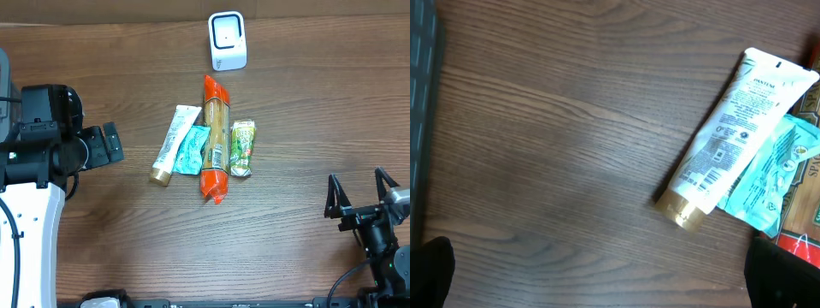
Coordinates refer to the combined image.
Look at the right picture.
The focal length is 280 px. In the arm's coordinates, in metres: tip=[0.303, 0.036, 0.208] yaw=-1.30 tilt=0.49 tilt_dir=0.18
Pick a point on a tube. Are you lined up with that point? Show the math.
Tube: at (735, 128)
Where the gripper would land: (583, 191)
Error right in the image ≈ 0.154 m
Error up in the image ≈ 0.067 m
Image right, in the arm's axes = (cos(yaw), sin(yaw)) = (cos(-1.30), sin(-1.30)) = (0.267, -0.964)
Image up, in the arm's axes = (-sin(yaw), cos(yaw)) = (0.964, 0.267)
Move = error right · image right + error up · image up = 0.154 · (0.267, -0.964) + 0.067 · (0.964, 0.267) = (0.106, -0.131) m
New position = tip + move = (0.303, 0.036) + (0.106, -0.131) = (0.409, -0.095) m
Distance to move = √(0.106² + (-0.131)²) = 0.169 m
Lined up (within 0.02 m)? 0.169 ≥ 0.02, so no
